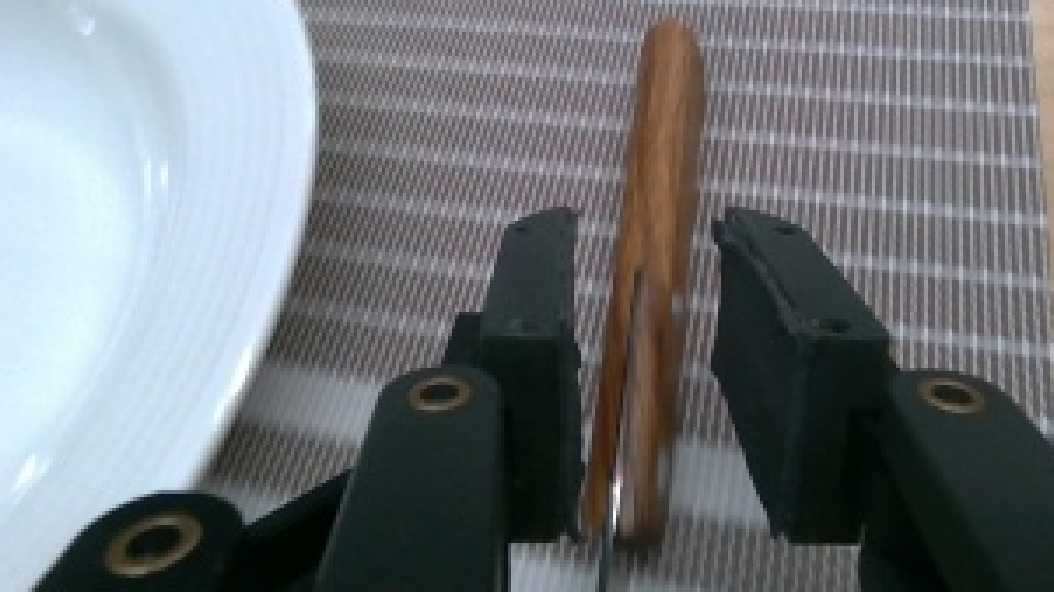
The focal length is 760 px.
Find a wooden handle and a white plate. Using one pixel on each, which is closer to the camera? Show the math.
Wooden handle: pixel (660, 204), depth ≈ 12.4 cm
White plate: pixel (82, 99), depth ≈ 17.0 cm
Depths: 12.4 < 17.0
Closer to the camera: wooden handle
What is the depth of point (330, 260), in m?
0.152
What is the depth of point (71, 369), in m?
0.141
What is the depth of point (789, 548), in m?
0.114
